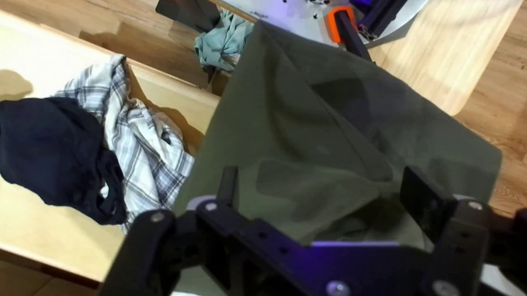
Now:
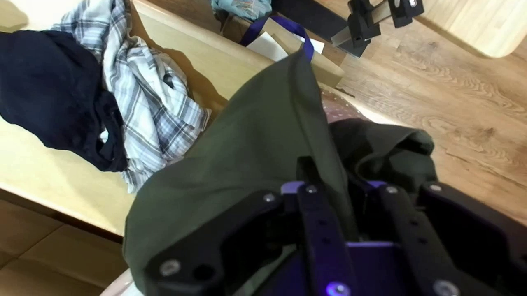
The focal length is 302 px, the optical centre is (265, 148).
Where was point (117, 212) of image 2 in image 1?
hidden
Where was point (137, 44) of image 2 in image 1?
[136, 106]
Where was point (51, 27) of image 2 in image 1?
[55, 94]
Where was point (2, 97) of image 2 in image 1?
[6, 160]
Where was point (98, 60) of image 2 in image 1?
[99, 121]
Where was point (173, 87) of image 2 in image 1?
[170, 143]
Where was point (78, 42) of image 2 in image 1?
[80, 106]
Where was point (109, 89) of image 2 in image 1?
[111, 148]
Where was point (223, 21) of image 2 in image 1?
[211, 74]
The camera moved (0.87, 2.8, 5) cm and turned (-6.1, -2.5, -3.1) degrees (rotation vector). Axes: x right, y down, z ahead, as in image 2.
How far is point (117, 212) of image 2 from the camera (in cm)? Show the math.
Match in image 1: hidden, so can't triangulate
Estimated depth ≈ 67.5 cm
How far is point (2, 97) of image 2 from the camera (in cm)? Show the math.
Match in image 1: (6, 160)
Lens distortion: small
Corrected for the turn = (6, 160) rotated by (6.1, 2.5, 3.1) degrees = (28, 115)
Disparity in x = 28 − 2 = 26 px
Pixels from centre = 28 − 265 = -237 px
Depth = (focal length × move right − pixels from centre × move ahead) / disparity = (302 × 0.87 − (-237) × 5) / 26 = (262.74 − (-1185)) / 26 = 1447.74 / 26 = 55.7 cm
